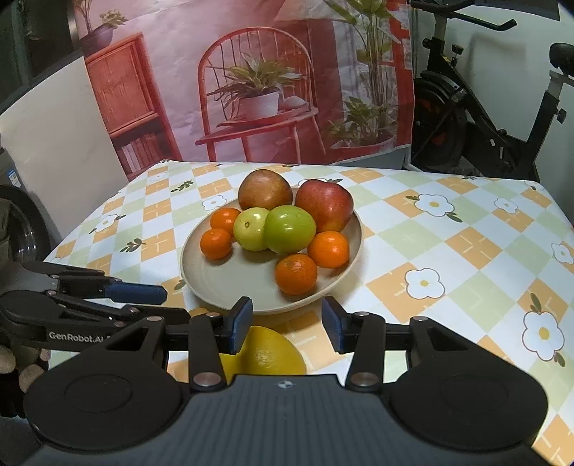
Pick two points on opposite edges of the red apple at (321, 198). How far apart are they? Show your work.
Physical size ≈ 6.1 cm
Edges: (307, 180), (344, 226)
Size in pixels = √((344 - 307)² + (226 - 180)²) = 59 px
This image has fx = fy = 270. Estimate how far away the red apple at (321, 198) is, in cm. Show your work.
Distance from the camera = focal length × physical size / size in pixels = 270 × 6.1 / 59 = 27.9 cm
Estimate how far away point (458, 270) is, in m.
0.227
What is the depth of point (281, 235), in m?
0.236
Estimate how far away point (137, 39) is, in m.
0.556
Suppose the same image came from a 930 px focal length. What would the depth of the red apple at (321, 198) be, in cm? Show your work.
Distance from the camera = focal length × physical size / size in pixels = 930 × 6.1 / 59 = 96.2 cm
